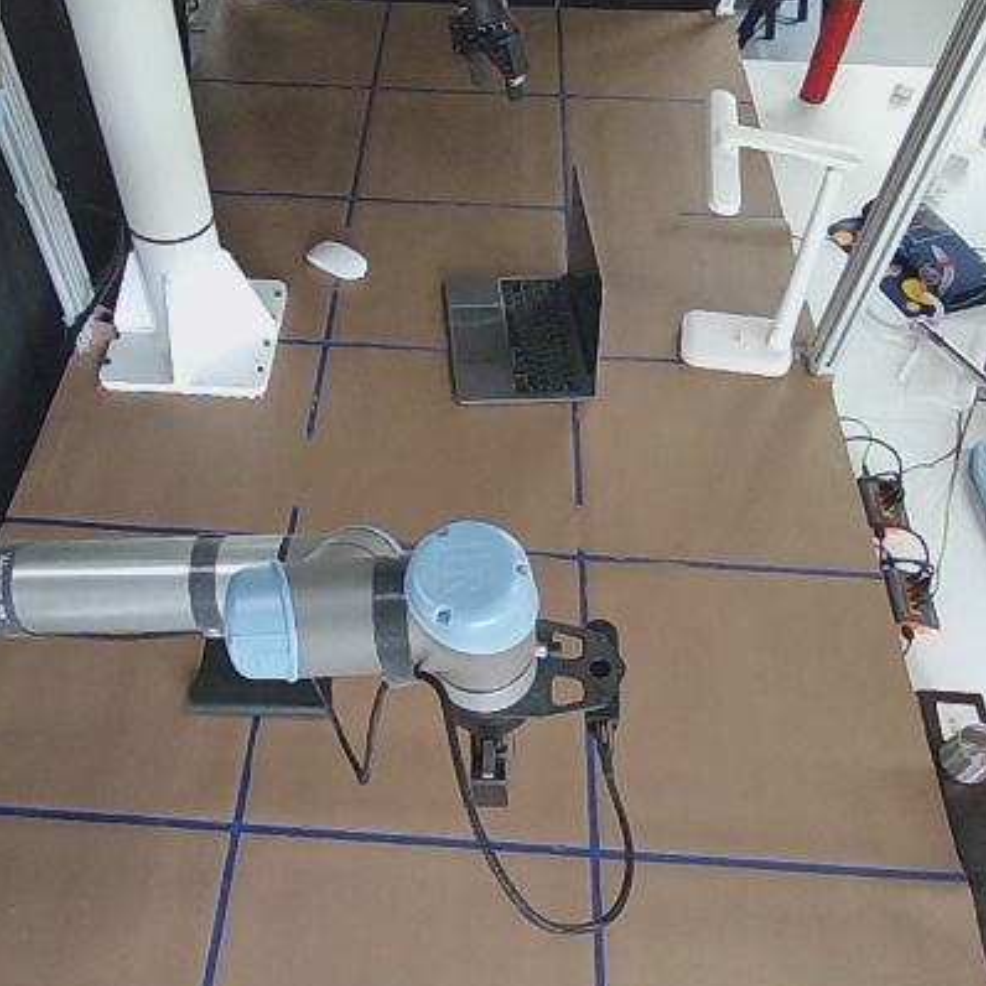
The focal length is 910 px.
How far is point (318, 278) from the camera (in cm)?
157.8
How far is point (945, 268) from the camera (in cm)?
170.8
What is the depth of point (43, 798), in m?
1.044
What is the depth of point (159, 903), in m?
0.978
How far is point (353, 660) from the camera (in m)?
0.564
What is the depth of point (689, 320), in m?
1.498
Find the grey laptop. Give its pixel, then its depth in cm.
(538, 335), 149.5 cm
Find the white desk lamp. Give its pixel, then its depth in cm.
(709, 343), 145.4 cm
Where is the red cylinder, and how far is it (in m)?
(836, 30), 2.006 m
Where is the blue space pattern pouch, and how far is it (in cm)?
(932, 268), 171.9 cm
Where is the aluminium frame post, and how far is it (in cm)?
(977, 33), 101.9 cm
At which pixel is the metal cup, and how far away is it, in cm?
(977, 751), 109.2 cm
